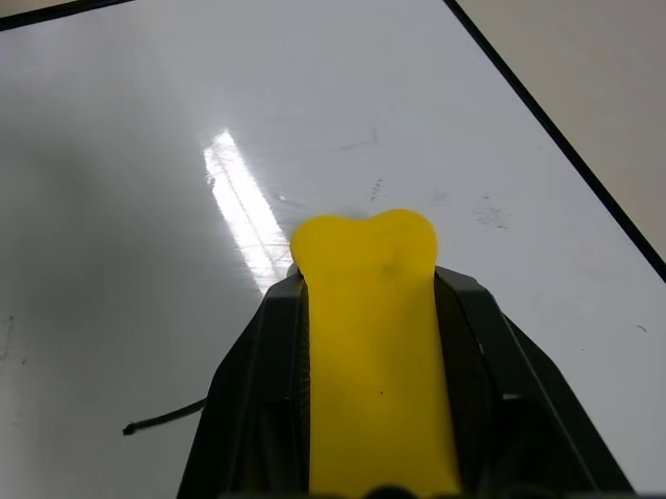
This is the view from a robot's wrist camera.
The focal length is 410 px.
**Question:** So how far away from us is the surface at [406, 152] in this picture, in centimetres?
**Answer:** 13.3 cm

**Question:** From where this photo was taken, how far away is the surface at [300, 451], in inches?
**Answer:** 2.5 in

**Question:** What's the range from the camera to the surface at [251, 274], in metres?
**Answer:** 0.113 m

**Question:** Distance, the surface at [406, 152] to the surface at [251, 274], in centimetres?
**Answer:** 6.4 cm

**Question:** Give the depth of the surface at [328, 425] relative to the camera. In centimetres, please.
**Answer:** 7.7 cm

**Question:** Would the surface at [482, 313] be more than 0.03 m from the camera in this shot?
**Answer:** yes

